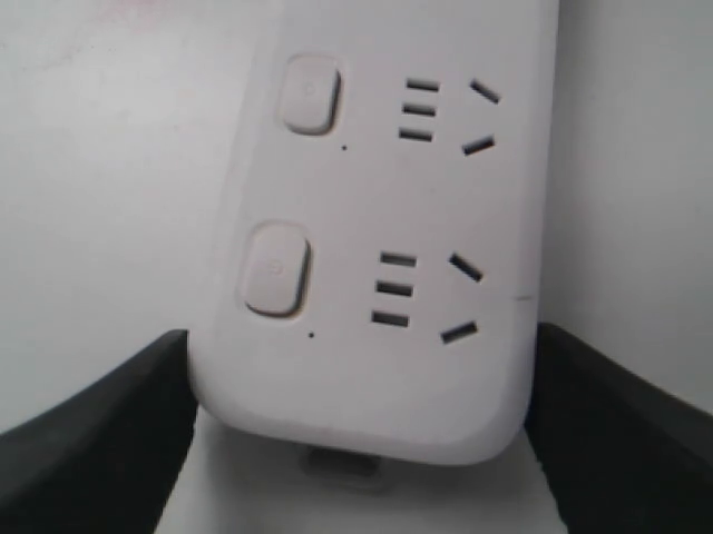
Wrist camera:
whether the spot at [325, 270] is farther from the viewer than the spot at [660, 480]
Answer in JSON.
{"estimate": true}
The spot at [476, 66] — depth in centimetres? Round it. Answer in JSON.
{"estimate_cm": 13}
Is the spot at [118, 427] at a shallower depth than the spot at [177, 268]? Answer in JSON.
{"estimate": true}
Distance of the spot at [529, 506] from camera < 30 centimeters? Answer in JSON.
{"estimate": true}
Not the pixel distance, the real one: how far is the spot at [476, 66] from the spot at [660, 480] in centimetres? Round it. Answer in JSON.
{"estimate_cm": 9}
i need the depth for the spot at [578, 208]
Use centimetres. Round it. Answer in JSON.
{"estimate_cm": 15}
